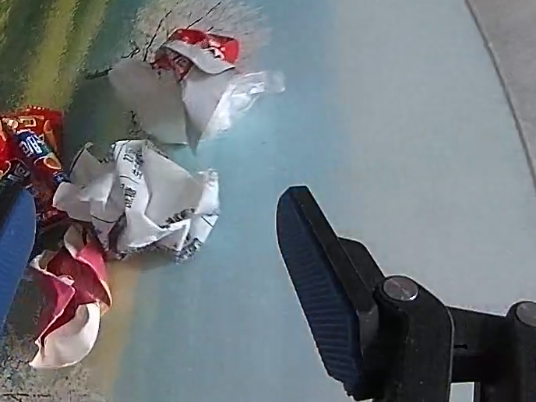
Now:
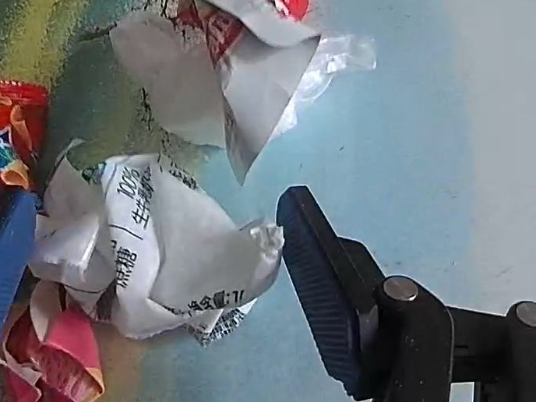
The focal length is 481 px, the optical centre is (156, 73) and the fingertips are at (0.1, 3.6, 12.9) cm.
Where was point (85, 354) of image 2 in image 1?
[100, 271]
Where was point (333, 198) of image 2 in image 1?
[259, 173]
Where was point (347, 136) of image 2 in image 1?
[269, 135]
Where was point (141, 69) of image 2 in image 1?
[131, 98]
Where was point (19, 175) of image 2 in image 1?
[54, 162]
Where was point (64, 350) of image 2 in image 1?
[89, 264]
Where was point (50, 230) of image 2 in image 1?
[79, 187]
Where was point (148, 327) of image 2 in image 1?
[143, 237]
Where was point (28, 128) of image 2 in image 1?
[54, 137]
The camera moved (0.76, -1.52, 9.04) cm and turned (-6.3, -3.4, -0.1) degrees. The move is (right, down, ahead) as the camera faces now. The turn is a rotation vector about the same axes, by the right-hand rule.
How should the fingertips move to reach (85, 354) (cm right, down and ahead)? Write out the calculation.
Match in image 1: (100, 271)
Lens distortion: too large to triangulate
Depth ~ 12.1 cm
Right of the camera ~ -2.1 cm
Down from the camera ~ 8.1 cm
From the fingertips = (right, down, depth) - fingertips = (-2.1, 8.1, 12.1) - (0.1, 3.6, 12.9) = (-2.2, 4.5, -0.8) cm
Would the fingertips close on that exact spot? no
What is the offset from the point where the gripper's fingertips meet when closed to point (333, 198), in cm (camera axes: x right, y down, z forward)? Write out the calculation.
Match in image 1: (259, 173)
Lens distortion: noticeable, but triangulation still works here
With the camera's turn undone = (259, 173) rotated by (6.3, 3.4, 0.1) degrees = (287, 120)
Disparity in y = 120 - 198 = -78 px
Pixels from centre = 120 - 73 = 47 px
Depth = (focal length * move down - pixels from centre * move ahead) / disparity = (481 * (-1.52) - 47 * 9.04) / (-78) = (-731.12 - 424.88) / (-78) = -1156 / (-78) = 14.8 cm
Right of the camera ~ 5.9 cm
Down from the camera ~ 4.2 cm
From the fingertips = (right, down, depth) - fingertips = (5.9, 4.2, 14.8) - (0.1, 3.6, 12.9) = (5.8, 0.6, 1.9) cm
Would the fingertips close on that exact spot? no
